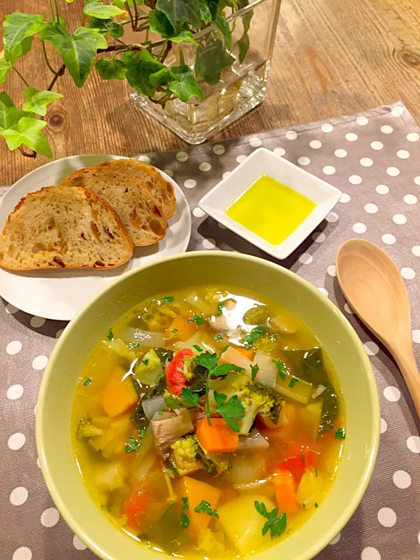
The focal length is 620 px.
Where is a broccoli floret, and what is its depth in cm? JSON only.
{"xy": [255, 403], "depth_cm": 35.6}
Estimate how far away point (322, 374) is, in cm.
38.3
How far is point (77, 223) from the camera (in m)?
0.469
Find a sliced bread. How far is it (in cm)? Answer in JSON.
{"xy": [124, 200], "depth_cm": 48.0}
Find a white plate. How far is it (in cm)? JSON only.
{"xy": [282, 175], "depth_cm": 50.9}
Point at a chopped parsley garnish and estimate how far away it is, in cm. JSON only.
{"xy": [220, 398], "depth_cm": 34.4}
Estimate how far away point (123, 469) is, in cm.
36.8
